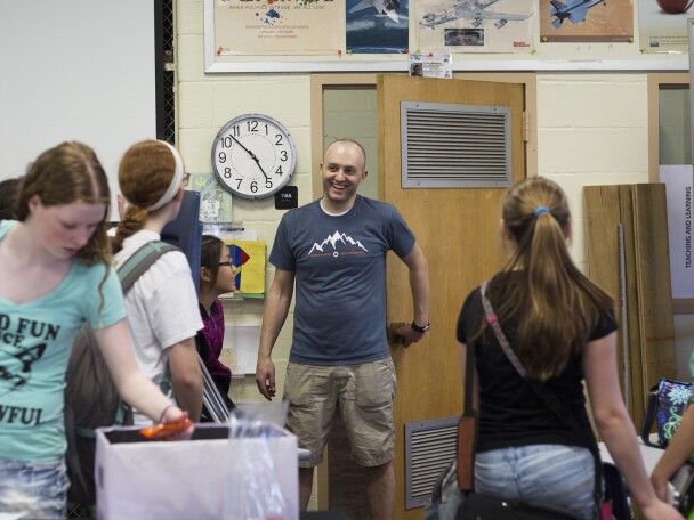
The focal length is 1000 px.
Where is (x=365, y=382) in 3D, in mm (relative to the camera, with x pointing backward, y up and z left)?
(-3651, -447, -68)

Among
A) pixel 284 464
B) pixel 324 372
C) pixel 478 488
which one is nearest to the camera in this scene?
pixel 284 464

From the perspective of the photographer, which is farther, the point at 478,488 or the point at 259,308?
the point at 259,308

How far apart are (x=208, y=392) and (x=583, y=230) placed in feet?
7.50

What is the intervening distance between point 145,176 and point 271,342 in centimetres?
163

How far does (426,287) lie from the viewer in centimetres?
377

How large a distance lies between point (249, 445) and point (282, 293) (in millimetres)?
2116

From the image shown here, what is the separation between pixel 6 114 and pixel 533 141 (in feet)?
7.15

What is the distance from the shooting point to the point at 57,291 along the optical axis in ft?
6.23

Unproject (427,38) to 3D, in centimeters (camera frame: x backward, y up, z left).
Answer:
(-421, 93, -34)

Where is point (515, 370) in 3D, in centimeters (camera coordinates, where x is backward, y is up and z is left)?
(-202, -22, -34)

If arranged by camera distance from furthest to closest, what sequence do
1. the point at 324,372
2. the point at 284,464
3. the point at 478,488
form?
the point at 324,372 > the point at 478,488 > the point at 284,464

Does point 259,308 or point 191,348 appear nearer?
point 191,348

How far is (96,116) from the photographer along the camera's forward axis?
399cm

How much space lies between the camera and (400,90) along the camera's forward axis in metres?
3.90

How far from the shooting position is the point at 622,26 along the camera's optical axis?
4330 millimetres

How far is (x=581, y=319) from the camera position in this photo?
1979 millimetres

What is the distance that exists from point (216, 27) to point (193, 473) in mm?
2733

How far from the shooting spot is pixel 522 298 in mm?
2014

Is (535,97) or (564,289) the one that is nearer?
(564,289)

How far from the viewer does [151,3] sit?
4.02m

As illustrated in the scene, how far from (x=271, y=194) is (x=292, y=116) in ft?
1.11

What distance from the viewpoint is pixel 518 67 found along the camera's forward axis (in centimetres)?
427
